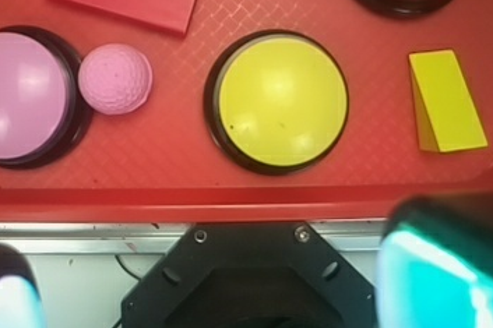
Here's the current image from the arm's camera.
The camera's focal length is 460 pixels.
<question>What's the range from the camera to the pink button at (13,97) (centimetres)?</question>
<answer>approx. 24.5 cm</answer>
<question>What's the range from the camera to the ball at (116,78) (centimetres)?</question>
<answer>approx. 24.4 cm</answer>
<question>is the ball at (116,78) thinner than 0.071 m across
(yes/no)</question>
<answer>yes</answer>
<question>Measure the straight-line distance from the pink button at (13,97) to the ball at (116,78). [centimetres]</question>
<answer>approx. 5.7 cm</answer>
